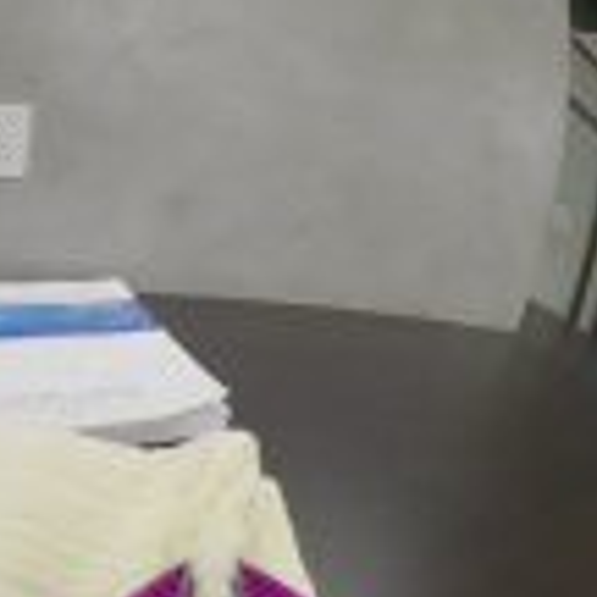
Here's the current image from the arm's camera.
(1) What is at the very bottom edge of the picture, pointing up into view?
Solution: Purple gripper fingertips
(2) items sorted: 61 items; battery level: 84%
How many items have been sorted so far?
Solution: So far, 61 items have been sorted.
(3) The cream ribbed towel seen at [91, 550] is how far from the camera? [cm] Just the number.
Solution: 17.1
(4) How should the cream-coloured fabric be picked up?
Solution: Pinch a fold of the soft fabric gently between the fingers and lift it slowly.
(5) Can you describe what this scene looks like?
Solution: A soft cream cloth lies in front of a white stack with a blue stripe on a dark surface. A plain grey wall or panel rises behind them, and two purple gripper tips show at the bottom edge.
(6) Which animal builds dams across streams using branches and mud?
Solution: Beavers build dams across streams using branches and mud.
